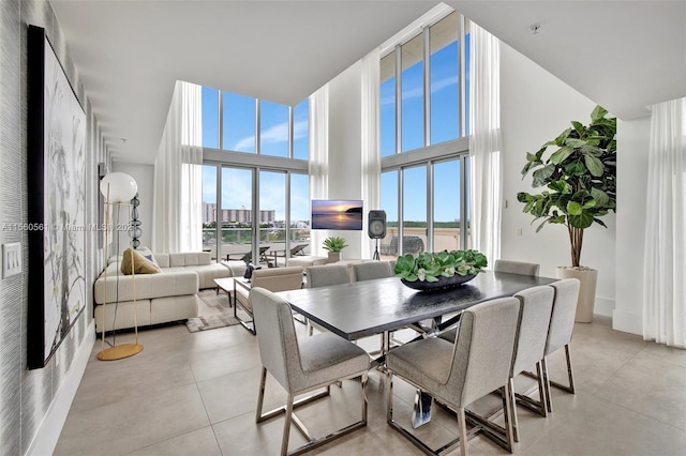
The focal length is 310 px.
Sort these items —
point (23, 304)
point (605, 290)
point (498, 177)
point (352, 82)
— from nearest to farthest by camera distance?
point (23, 304)
point (605, 290)
point (498, 177)
point (352, 82)

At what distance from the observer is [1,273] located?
1138 millimetres

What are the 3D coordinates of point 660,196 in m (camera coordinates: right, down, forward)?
(3.21, -0.32, 3.17)

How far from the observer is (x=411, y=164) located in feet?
21.7

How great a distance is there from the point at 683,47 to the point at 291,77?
277 cm

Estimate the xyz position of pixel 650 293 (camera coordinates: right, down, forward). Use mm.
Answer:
(3172, 681, 3240)

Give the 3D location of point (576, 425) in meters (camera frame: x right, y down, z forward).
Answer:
(1.42, 1.21, 1.92)

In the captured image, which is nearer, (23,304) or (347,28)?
(23,304)

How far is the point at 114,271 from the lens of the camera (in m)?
3.92

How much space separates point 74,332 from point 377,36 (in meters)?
3.07

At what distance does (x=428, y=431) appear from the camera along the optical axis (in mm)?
1864

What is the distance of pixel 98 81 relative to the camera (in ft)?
8.90

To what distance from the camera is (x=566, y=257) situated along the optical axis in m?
4.29

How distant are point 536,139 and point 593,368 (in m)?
3.19

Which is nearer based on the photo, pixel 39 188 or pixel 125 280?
pixel 39 188

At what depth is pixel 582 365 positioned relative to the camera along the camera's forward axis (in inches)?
107

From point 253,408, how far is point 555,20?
3126 mm

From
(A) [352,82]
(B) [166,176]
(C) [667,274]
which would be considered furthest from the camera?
(A) [352,82]

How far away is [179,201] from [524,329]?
658 cm

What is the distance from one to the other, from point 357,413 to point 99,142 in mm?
4297

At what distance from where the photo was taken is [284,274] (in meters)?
3.61

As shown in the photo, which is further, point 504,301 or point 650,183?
point 650,183

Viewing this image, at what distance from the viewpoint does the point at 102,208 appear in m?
3.89
